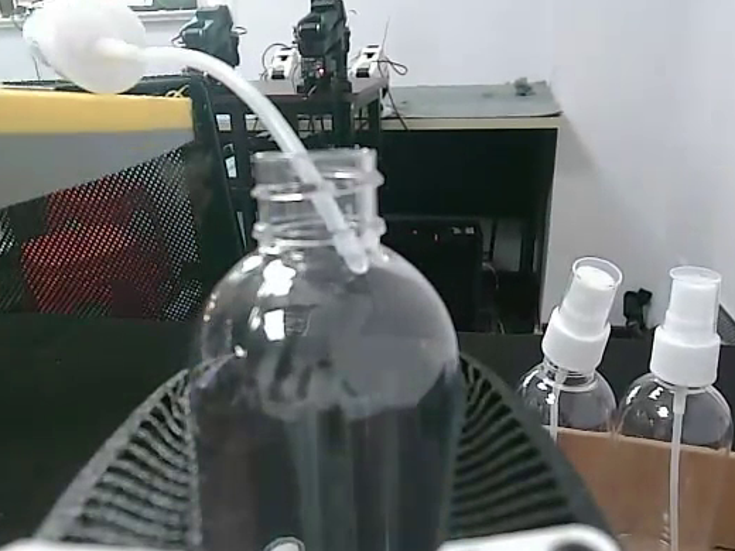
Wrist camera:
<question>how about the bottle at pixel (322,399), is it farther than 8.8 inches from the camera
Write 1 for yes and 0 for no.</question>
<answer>0</answer>
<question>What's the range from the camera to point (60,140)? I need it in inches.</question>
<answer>About 5.8 inches</answer>
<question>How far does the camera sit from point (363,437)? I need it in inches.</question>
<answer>About 4.0 inches</answer>
